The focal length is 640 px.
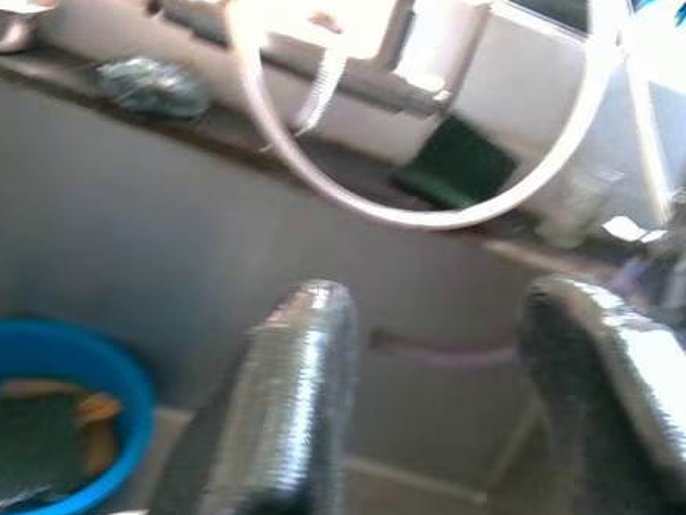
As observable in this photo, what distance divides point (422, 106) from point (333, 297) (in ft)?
1.003

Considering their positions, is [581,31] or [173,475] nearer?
[173,475]

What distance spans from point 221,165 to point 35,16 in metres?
0.139

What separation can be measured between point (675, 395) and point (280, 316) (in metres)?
0.047

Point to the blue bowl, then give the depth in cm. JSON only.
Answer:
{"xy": [45, 346], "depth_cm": 43.8}

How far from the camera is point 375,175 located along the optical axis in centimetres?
41.0

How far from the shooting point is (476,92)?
1.338ft

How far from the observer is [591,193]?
390 mm

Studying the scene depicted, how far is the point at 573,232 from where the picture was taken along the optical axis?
16.22 inches

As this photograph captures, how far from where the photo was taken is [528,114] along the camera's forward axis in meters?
0.409

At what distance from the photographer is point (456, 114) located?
420 millimetres

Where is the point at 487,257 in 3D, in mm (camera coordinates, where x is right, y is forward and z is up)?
(96, 402, 0)

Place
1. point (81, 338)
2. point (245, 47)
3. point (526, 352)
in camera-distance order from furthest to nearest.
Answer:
1. point (81, 338)
2. point (245, 47)
3. point (526, 352)

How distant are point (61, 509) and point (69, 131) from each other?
8.55 inches

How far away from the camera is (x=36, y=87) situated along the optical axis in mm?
370

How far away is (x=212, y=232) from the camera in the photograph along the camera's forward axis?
0.409 metres

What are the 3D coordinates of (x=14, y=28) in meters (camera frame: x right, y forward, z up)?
(-0.190, 0.370, 0.133)

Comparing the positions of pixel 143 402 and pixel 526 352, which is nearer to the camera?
pixel 526 352
